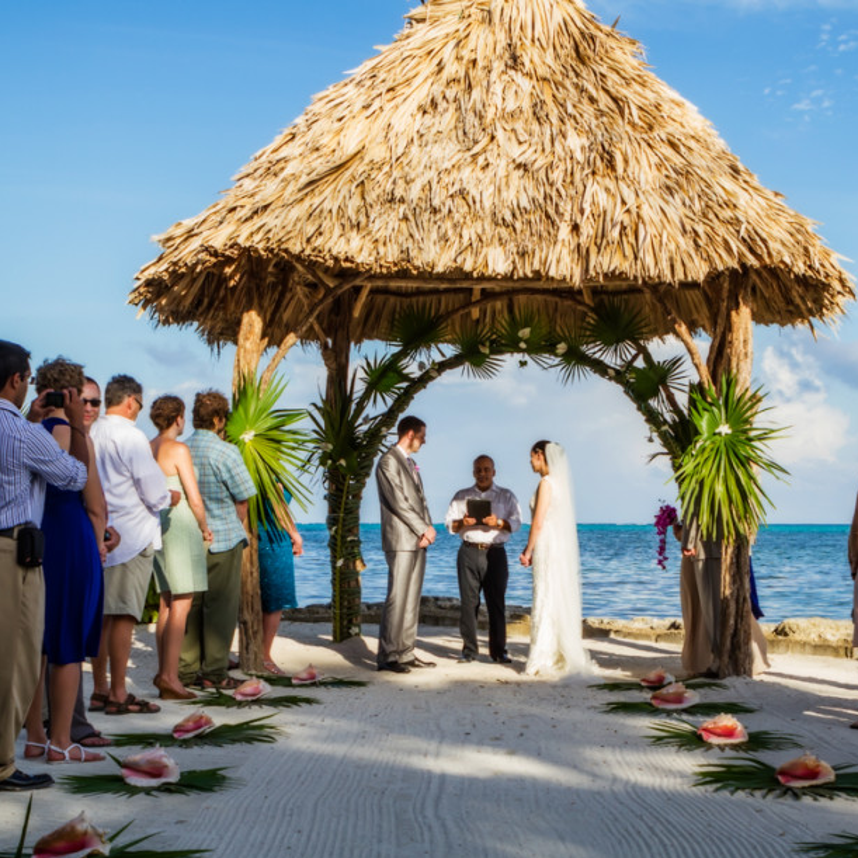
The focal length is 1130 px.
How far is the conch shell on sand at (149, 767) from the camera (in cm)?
471.1
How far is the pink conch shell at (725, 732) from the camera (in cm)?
588.3
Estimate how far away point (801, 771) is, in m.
4.832
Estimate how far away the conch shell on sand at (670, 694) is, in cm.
716.8
